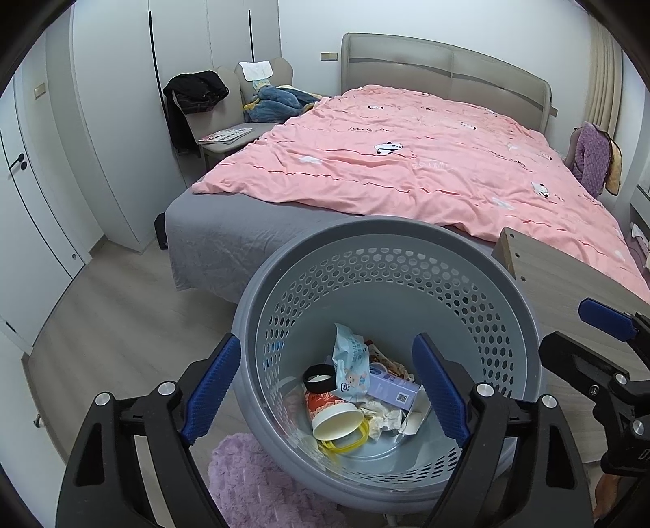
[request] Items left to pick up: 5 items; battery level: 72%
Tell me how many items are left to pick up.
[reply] There are 5 items left to pick up.
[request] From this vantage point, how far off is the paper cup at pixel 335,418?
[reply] approximately 28.4 centimetres
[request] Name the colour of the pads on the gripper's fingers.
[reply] The pads on the gripper's fingers are dark blue.
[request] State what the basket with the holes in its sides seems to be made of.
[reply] It seems to be made of plastic.
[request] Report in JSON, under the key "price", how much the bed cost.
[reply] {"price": "can't tell from the photo"}
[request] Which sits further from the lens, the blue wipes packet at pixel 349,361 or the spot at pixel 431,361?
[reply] the blue wipes packet at pixel 349,361
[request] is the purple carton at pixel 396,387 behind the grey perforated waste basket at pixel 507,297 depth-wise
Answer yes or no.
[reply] yes
